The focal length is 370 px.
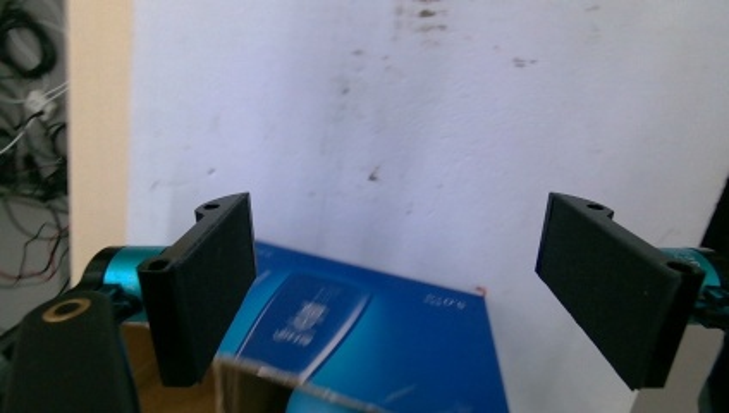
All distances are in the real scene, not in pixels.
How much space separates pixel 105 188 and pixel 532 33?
43.5 centimetres

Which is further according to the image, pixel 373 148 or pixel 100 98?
pixel 100 98

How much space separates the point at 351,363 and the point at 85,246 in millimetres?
382

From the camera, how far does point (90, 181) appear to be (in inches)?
15.83

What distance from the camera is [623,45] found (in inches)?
10.52

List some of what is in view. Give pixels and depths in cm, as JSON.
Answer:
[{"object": "box", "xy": [379, 343], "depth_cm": 23.3}, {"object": "stained tabletop", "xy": [413, 129], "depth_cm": 30.8}]

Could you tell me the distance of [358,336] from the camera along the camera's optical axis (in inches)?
9.30

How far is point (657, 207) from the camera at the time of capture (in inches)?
11.19

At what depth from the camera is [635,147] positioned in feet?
0.92

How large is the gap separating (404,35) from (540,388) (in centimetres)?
32.5

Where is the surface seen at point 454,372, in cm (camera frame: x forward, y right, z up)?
(21.9, 5.3, -9.7)

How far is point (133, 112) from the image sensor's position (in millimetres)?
357

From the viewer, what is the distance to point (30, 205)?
1.24 meters

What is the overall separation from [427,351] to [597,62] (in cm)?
24.0

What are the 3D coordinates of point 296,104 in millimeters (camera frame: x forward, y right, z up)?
(323, -59, 89)

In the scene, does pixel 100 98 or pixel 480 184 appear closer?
pixel 480 184

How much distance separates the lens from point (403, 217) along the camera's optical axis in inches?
12.78
